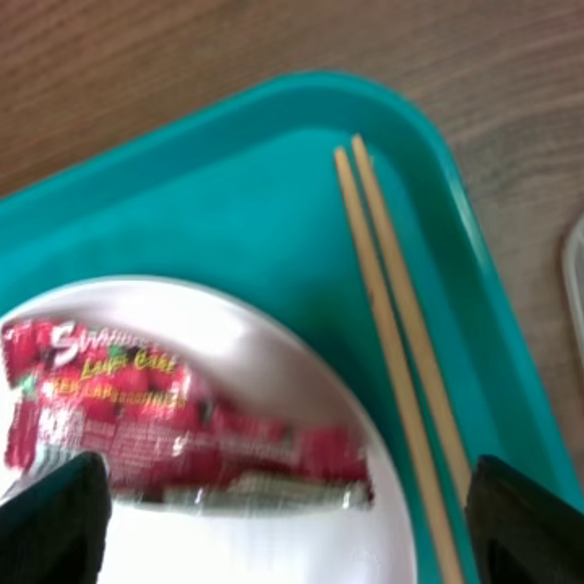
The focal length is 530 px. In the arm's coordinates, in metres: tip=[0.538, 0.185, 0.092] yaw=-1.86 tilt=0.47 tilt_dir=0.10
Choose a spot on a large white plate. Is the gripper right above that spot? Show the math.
Large white plate: at (320, 545)
Where the gripper would land: (329, 403)
Gap right in the picture ≈ -0.004 m
Gap up in the picture ≈ -0.052 m
Picture right, in the arm's axes = (cos(yaw), sin(yaw)) = (cos(-1.86), sin(-1.86)) = (-0.285, -0.958)
Picture up, in the arm's axes = (-sin(yaw), cos(yaw)) = (0.958, -0.285)
Move = gap right × picture right + gap up × picture up = -0.004 × (-0.285, -0.958) + (-0.052) × (0.958, -0.285) = (-0.049, 0.019) m
Goal = tip + move = (0.538, 0.185) + (-0.049, 0.019) = (0.489, 0.204) m
Length of the move = √((-0.049)² + 0.019²) = 0.053 m
Lined up (within 0.02 m)? 0.053 ≥ 0.02, so no
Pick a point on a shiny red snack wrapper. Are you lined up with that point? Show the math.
Shiny red snack wrapper: at (115, 399)
Where the gripper would land: (329, 403)
Gap right in the picture ≈ -0.073 m
Gap up in the picture ≈ -0.002 m
Picture right, in the arm's axes = (cos(yaw), sin(yaw)) = (cos(-1.86), sin(-1.86)) = (-0.285, -0.958)
Picture up, in the arm's axes = (-sin(yaw), cos(yaw)) = (0.958, -0.285)
Move = gap right × picture right + gap up × picture up = -0.073 × (-0.285, -0.958) + (-0.002) × (0.958, -0.285) = (0.019, 0.071) m
Goal = tip + move = (0.538, 0.185) + (0.019, 0.071) = (0.557, 0.256) m
Length of the move = √(0.019² + 0.071²) = 0.073 m
Lined up (within 0.02 m)? 0.073 ≥ 0.02, so no
